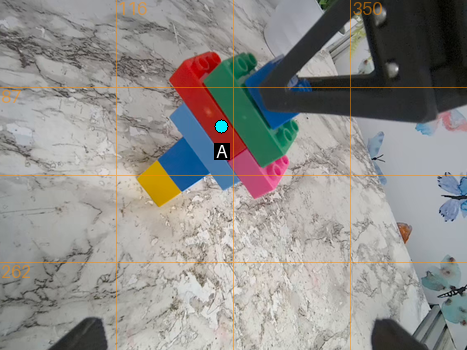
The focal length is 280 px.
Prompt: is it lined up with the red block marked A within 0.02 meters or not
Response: No

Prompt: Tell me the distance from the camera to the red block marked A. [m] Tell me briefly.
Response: Its depth is about 0.173 meters.

